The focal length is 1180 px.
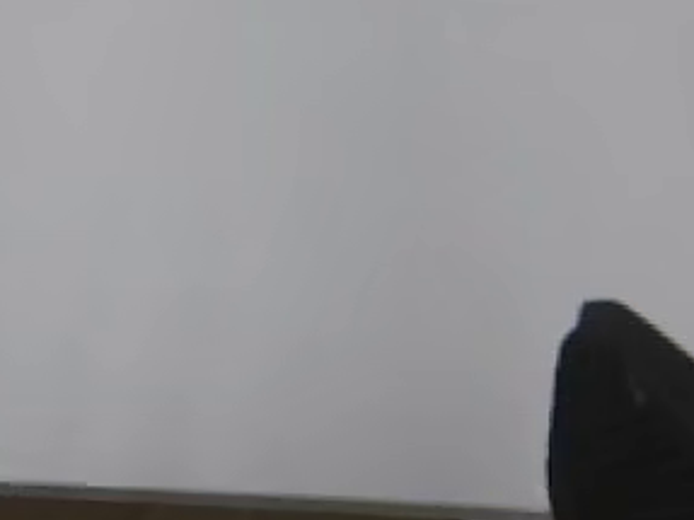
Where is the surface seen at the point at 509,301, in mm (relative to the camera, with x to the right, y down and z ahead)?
(49, 12, 376)

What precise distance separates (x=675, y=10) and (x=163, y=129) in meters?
0.19

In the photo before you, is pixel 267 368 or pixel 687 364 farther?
pixel 267 368

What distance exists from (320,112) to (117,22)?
80 mm

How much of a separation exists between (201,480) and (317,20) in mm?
164

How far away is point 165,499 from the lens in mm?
348

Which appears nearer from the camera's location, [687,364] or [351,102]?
[687,364]

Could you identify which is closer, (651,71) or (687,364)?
(687,364)

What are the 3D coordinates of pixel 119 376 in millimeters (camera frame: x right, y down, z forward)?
(-68, 34, 358)

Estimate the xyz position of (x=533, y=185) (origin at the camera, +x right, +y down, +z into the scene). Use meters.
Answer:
(0.060, -0.025, 0.392)

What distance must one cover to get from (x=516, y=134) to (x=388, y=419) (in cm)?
10.7

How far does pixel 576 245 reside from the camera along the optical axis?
385 mm

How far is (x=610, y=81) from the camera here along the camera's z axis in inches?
16.14

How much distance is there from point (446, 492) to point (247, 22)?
0.563 feet

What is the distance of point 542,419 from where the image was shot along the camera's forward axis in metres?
0.36

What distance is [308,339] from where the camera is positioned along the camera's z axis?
0.37 metres

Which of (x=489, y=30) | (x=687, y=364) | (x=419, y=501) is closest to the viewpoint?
(x=687, y=364)

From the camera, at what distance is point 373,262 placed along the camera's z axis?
1.239 ft

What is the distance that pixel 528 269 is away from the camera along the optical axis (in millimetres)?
380

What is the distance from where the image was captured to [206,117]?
395mm

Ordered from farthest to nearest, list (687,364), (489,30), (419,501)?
(489,30)
(419,501)
(687,364)

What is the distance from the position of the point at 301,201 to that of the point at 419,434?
8.1cm

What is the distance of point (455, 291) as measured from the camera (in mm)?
376
